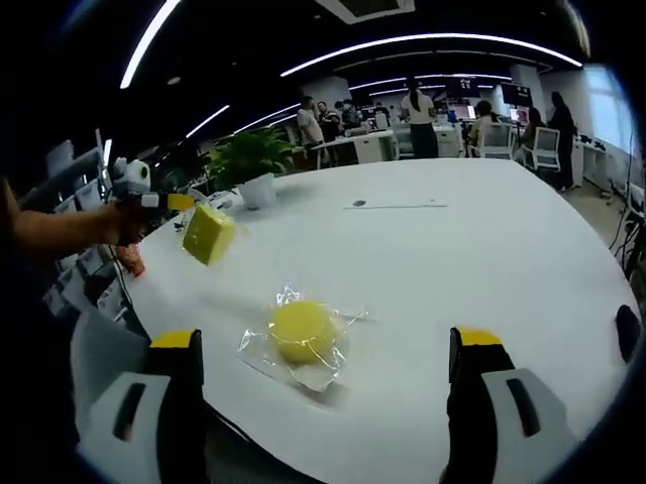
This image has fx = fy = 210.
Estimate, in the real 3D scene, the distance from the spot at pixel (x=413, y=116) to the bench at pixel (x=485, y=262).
99.7 inches
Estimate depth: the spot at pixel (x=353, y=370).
7.9 inches
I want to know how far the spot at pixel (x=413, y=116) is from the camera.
83.5 inches
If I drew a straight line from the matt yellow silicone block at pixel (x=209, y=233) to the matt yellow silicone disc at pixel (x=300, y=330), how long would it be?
8.2 inches
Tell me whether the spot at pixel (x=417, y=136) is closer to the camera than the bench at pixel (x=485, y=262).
no
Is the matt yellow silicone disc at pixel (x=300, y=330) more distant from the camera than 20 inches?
no
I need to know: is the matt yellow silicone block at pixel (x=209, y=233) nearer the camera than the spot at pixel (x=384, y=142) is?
yes
